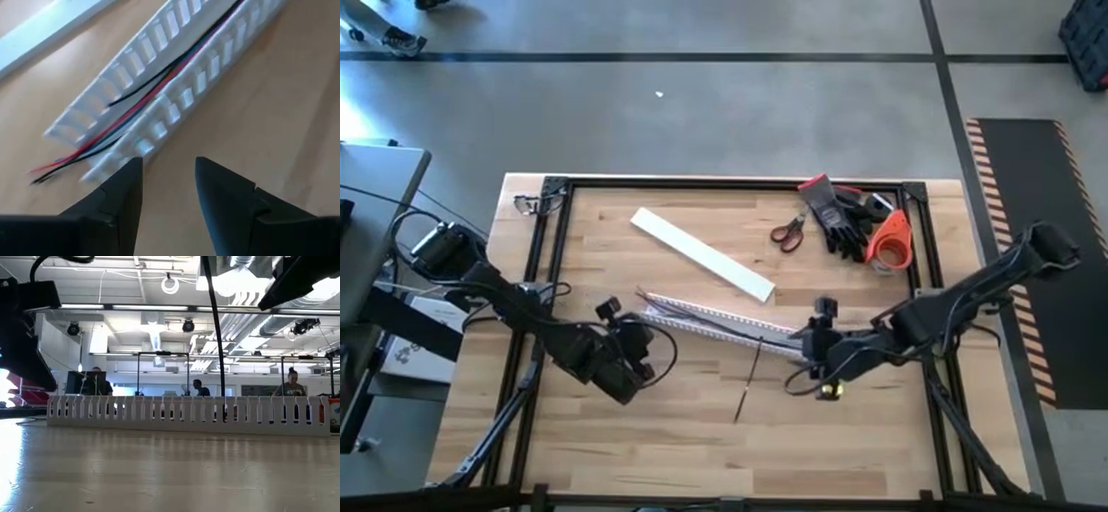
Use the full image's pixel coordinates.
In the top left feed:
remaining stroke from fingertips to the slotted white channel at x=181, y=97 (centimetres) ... 5.8
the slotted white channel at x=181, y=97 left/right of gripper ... right
